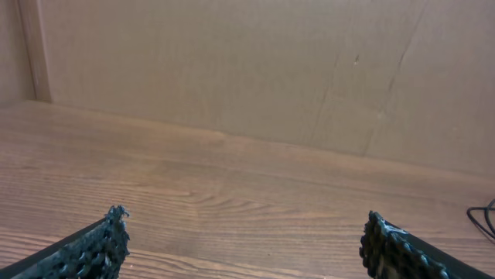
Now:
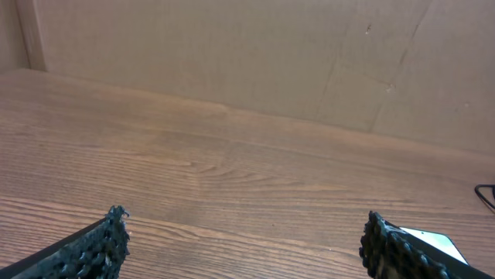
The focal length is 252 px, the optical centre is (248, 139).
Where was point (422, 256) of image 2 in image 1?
on the gripper
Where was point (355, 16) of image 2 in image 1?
[344, 48]
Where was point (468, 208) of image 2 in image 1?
[460, 232]
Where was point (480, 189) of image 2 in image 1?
[472, 212]
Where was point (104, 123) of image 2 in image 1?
[106, 154]
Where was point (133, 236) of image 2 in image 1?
[134, 269]
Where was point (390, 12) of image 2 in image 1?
[376, 45]
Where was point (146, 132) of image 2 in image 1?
[147, 163]
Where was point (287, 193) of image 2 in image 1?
[283, 221]
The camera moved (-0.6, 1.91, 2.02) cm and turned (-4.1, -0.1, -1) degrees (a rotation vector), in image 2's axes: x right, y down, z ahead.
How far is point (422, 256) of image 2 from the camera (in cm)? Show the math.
Match in image 1: it moves with the camera, so can't triangulate
Depth ≈ 6.6 cm
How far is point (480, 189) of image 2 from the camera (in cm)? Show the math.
Match in image 1: (472, 212)
Lens distortion: small
Without the rotation = (472, 212) rotated by (4.1, 0.1, 1) degrees = (468, 197)
Shift in x = 468 - 480 = -12 px
Pixels from centre = 468 - 248 = 220 px
Depth = (focal length · move right - pixels from centre · move ahead) / shift = (252 · (-0.6) - 220 · 2.02) / (-12) = (-151.2 - 444.4) / (-12) = -595.6 / (-12) = 49.6 cm
